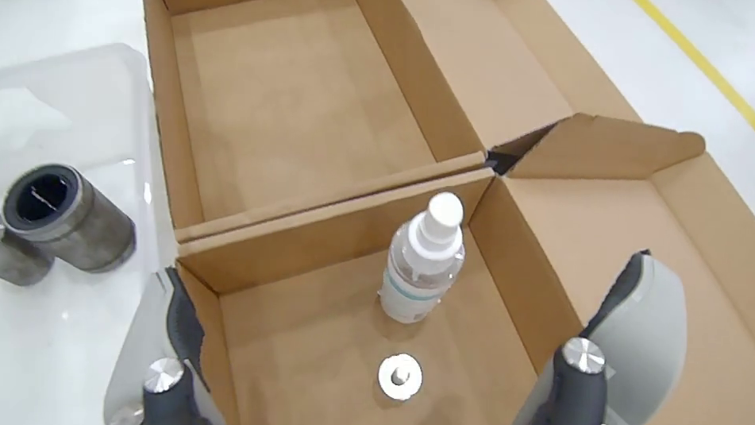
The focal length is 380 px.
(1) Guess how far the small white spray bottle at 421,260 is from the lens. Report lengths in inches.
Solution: 7.2
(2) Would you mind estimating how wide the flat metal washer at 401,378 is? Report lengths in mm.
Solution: 32
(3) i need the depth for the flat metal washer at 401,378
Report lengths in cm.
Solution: 26.4
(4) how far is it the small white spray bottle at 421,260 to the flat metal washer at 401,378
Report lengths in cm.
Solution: 11.7
